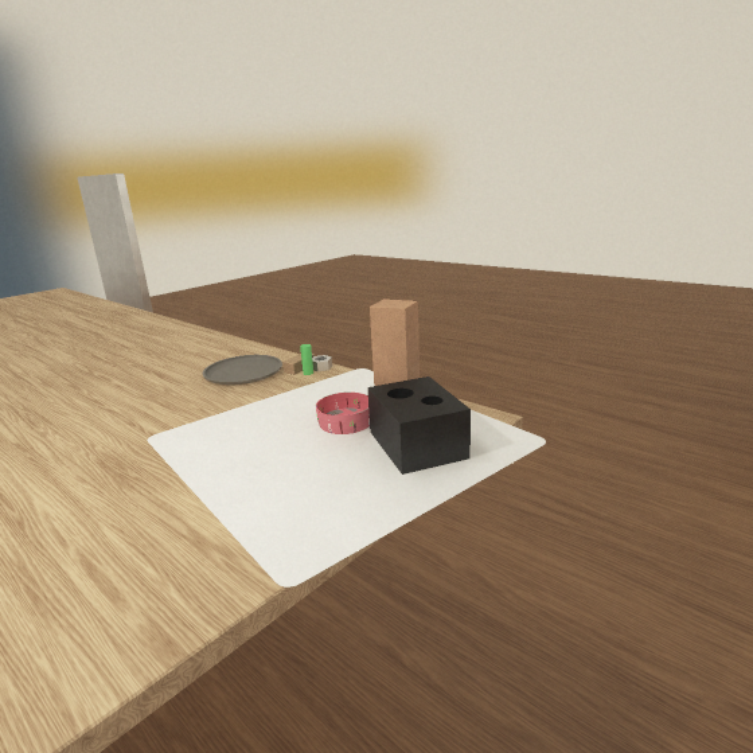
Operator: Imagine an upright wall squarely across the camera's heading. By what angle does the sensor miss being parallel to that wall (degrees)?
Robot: 21 degrees
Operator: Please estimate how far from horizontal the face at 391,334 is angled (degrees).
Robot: 90 degrees
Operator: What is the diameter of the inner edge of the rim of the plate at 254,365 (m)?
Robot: 0.147m
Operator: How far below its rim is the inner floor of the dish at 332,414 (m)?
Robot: 0.027m
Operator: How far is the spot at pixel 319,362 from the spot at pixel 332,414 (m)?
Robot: 0.221m
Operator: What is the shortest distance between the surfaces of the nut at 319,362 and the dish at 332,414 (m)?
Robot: 0.198m
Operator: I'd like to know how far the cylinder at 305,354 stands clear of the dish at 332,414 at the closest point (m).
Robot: 0.189m
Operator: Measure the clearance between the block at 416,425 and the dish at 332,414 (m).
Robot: 0.011m
